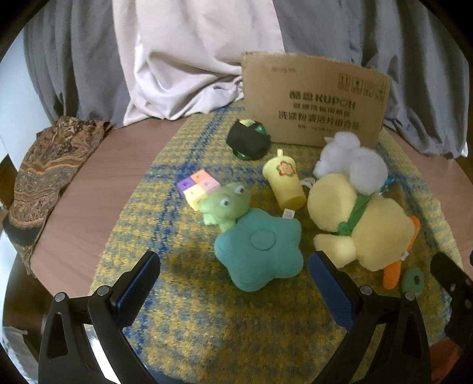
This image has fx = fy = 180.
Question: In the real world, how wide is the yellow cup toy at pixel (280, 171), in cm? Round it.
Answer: 3 cm

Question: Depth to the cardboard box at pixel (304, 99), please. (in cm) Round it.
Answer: 22 cm

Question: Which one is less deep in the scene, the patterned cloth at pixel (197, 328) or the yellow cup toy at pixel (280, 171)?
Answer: the patterned cloth

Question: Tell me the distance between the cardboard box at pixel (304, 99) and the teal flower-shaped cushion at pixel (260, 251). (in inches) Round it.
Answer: 9 in

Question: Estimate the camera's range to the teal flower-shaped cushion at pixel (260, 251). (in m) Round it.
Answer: 0.15 m

